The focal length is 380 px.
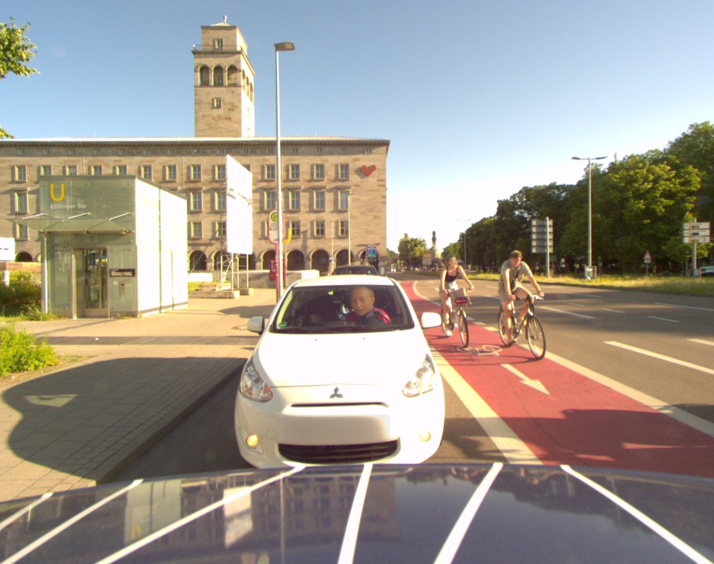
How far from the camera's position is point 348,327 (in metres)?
4.57

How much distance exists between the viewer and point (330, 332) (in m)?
4.63

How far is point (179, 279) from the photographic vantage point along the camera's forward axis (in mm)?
14232

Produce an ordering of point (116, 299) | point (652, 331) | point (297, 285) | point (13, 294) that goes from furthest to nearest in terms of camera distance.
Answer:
point (297, 285)
point (13, 294)
point (116, 299)
point (652, 331)

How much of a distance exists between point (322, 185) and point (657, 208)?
147 ft

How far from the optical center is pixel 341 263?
2346 inches

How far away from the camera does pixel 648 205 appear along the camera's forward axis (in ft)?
159

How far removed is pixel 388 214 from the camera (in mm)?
55728

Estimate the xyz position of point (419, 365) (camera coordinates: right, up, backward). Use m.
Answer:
(0.51, -0.67, -3.09)

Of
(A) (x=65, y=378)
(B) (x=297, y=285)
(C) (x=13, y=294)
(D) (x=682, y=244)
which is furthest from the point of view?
(D) (x=682, y=244)

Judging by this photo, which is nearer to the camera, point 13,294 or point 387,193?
point 13,294

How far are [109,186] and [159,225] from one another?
6.08 ft

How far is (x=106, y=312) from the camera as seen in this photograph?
455 inches

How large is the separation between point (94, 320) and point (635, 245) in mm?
58590

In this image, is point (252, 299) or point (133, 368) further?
point (252, 299)

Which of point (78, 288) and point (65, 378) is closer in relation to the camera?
point (65, 378)

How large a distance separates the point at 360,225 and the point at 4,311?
148 ft

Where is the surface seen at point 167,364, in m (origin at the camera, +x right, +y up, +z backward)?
(-3.20, -1.38, -6.62)

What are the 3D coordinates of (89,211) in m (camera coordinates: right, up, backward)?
(-7.85, 2.06, -11.45)

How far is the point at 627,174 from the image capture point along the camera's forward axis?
5022cm

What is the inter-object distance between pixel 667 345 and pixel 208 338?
959 cm

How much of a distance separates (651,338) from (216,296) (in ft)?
55.8

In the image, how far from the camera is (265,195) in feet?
183
